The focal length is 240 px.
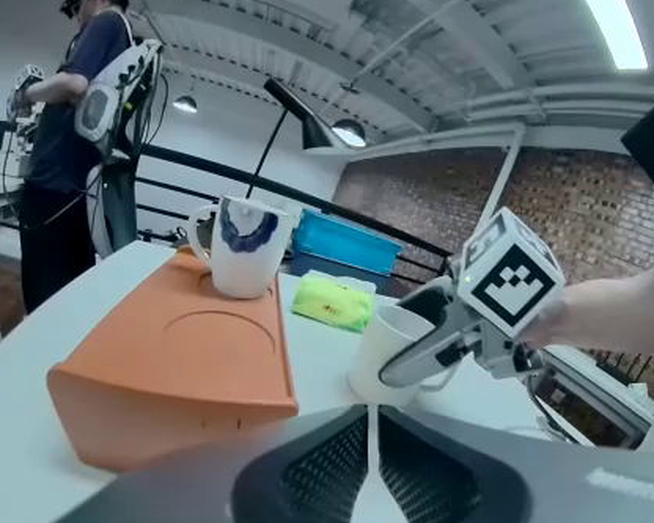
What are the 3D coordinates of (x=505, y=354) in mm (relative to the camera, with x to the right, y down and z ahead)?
(157, 81, 164)

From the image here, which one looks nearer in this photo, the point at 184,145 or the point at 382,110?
the point at 382,110

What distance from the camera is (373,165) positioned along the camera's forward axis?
16.163ft

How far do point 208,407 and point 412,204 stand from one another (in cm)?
369.1

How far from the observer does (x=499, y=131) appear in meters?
2.110

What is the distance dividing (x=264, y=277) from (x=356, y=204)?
5108mm

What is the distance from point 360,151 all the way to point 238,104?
2850 mm

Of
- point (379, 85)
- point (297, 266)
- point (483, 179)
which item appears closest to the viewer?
point (297, 266)

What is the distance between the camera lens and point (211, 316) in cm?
19.6

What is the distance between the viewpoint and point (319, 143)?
2.144 ft

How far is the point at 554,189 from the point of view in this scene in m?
1.537

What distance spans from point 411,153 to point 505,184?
2150mm

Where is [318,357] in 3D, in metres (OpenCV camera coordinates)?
(-0.014, 0.126, 0.302)

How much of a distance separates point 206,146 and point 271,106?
1584 millimetres

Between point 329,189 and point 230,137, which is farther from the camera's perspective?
point 329,189

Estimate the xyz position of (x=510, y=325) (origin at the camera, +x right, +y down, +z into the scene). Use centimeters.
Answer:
(14.6, 5.0, 15.1)

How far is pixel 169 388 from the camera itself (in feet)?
0.331

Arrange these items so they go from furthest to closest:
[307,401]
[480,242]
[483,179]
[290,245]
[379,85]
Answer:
1. [379,85]
2. [483,179]
3. [290,245]
4. [307,401]
5. [480,242]

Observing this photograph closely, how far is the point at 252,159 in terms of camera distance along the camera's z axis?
5.065 meters

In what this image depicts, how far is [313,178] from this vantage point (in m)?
5.554

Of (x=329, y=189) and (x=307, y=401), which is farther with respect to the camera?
(x=329, y=189)

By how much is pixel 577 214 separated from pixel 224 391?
8.036ft

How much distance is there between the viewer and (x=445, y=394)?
0.285 metres
